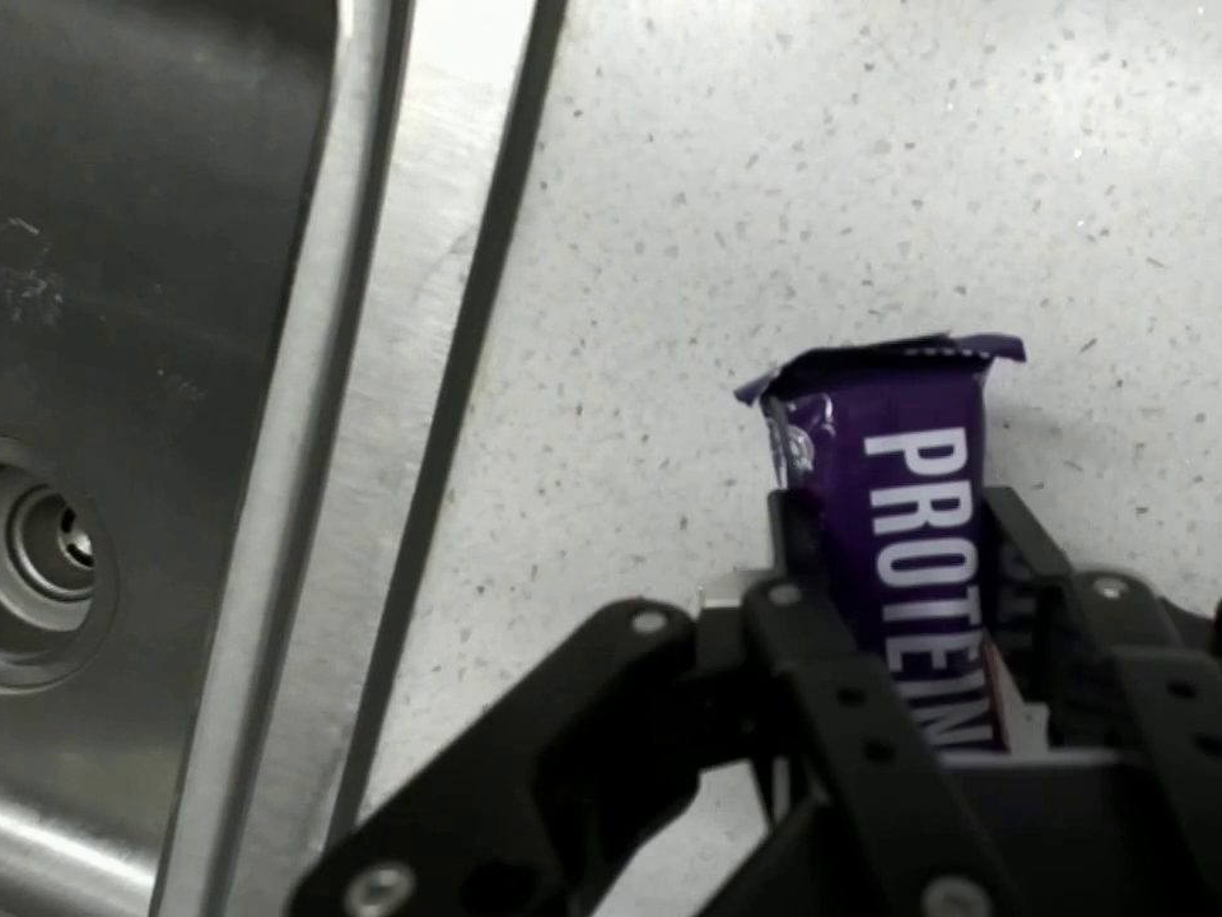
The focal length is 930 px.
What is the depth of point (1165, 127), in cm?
19.4
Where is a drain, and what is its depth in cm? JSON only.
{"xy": [7, 558], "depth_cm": 43.5}
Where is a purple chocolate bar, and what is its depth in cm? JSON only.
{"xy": [872, 409], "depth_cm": 15.1}
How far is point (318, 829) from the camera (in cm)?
24.7
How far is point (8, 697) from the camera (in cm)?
41.4
